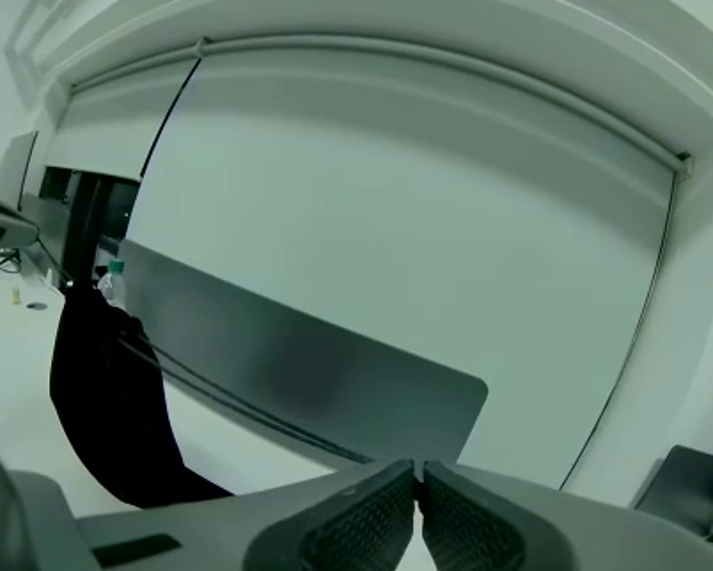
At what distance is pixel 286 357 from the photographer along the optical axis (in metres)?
0.41

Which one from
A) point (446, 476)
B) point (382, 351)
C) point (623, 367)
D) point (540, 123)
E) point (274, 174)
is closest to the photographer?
point (446, 476)

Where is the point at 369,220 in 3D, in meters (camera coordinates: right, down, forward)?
(0.030, -0.159, 0.667)

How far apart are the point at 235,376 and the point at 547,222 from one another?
741 mm

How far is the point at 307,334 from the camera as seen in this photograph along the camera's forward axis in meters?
0.41

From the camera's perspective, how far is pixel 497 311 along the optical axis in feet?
1.85

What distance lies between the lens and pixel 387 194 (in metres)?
0.66

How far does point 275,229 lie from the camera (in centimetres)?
74.1

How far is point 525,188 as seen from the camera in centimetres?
56.3

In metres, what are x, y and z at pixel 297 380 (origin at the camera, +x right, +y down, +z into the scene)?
(-0.097, 0.145, 0.409)

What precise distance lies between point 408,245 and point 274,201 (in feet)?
1.29

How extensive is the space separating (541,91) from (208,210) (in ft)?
3.30

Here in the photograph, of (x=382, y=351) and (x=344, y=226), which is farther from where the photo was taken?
(x=344, y=226)

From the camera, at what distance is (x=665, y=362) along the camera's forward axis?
32.9 cm

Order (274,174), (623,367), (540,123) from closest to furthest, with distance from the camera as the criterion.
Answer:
(623,367), (540,123), (274,174)

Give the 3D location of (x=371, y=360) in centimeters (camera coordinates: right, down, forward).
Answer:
(1.9, 10.8, 37.6)

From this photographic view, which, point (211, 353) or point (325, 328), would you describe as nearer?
point (325, 328)

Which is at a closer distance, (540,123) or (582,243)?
(582,243)

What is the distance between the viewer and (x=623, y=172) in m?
0.48

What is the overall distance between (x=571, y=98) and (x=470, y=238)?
503 millimetres

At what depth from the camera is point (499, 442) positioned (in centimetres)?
53.4

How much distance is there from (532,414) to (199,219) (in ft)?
3.64

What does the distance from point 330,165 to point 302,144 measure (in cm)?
11.9
